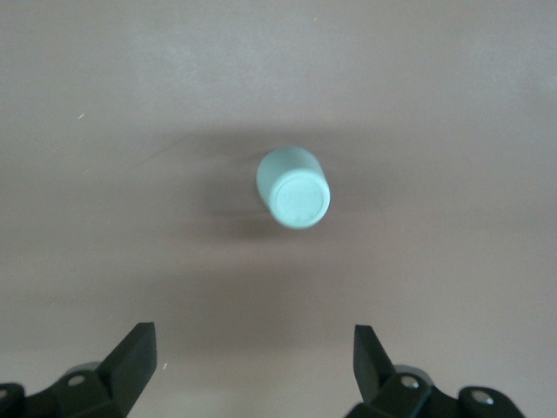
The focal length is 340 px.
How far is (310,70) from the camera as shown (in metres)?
0.353

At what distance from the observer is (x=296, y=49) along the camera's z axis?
13.57 inches

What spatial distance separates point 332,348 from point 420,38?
0.400 m

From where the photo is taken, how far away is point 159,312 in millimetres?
423

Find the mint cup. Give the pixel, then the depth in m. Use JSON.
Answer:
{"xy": [294, 187], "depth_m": 0.303}

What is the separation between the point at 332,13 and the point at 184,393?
0.507 meters

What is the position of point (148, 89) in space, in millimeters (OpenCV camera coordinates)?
(-135, -124, 342)

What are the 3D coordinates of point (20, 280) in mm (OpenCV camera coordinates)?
(-305, 83, 391)

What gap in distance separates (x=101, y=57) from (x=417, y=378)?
0.373 meters

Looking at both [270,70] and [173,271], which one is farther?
[173,271]

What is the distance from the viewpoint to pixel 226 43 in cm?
33.6

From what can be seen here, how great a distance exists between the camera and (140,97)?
1.128 feet

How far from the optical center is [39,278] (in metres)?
0.392

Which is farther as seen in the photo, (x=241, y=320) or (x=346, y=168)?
(x=241, y=320)

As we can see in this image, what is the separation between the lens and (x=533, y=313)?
0.488 metres

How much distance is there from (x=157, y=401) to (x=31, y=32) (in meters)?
0.463

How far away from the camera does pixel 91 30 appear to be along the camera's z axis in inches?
12.62

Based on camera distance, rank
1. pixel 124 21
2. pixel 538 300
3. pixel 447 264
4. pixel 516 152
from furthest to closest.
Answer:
pixel 538 300 → pixel 447 264 → pixel 516 152 → pixel 124 21
